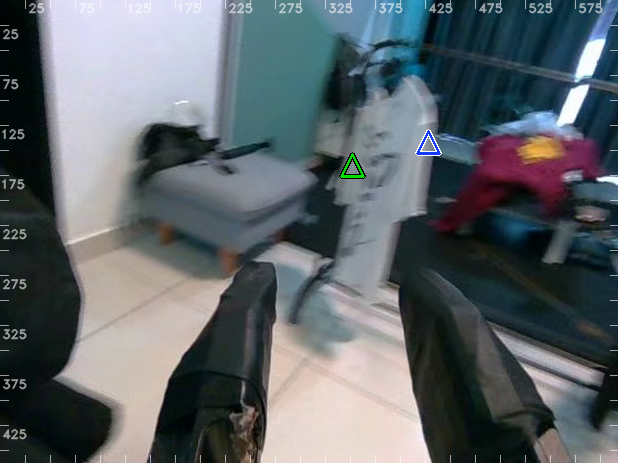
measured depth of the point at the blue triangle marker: 3.3 ft
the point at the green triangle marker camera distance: 4.3 ft
